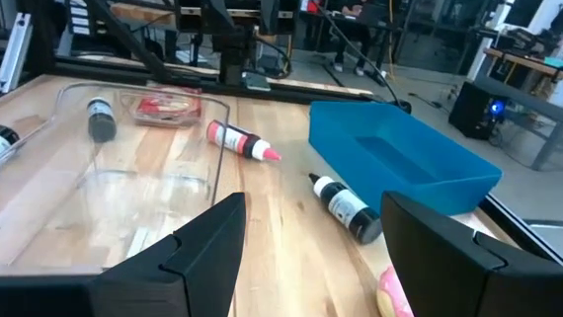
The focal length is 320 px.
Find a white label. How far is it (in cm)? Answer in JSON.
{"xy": [346, 204], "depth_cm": 36.6}
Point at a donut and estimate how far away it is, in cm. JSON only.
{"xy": [396, 313], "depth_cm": 25.7}
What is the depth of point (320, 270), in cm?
31.4
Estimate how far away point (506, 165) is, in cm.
285.6
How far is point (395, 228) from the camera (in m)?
0.095
